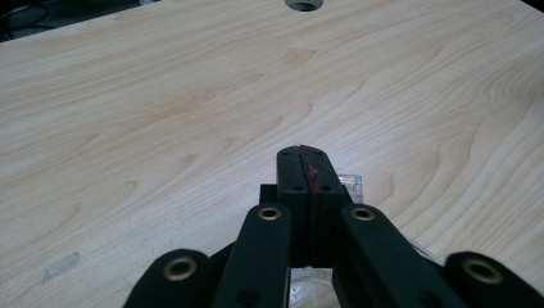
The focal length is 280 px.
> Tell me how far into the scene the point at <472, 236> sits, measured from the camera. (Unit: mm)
201 millimetres.
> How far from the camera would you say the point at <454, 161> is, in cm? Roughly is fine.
23 centimetres.
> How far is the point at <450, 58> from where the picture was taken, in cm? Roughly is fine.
30 centimetres.
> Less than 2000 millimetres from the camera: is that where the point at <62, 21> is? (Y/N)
Y.
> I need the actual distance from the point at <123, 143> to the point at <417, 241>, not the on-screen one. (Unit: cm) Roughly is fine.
25 centimetres.
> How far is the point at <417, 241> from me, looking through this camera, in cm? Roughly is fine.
20 centimetres.
